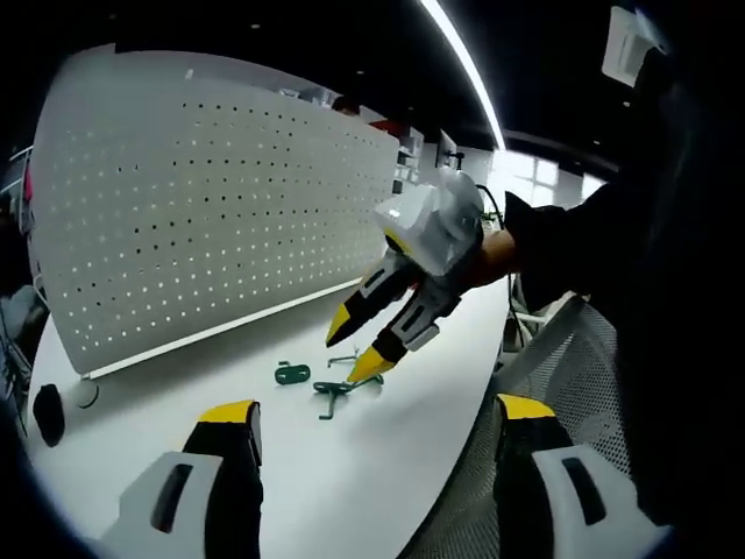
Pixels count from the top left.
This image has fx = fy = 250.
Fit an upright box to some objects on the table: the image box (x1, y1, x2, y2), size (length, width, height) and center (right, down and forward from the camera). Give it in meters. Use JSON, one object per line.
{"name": "green oval plastic part", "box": [275, 361, 311, 385], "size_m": [0.042, 0.040, 0.023], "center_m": [-0.098, 0.112, 0.282]}

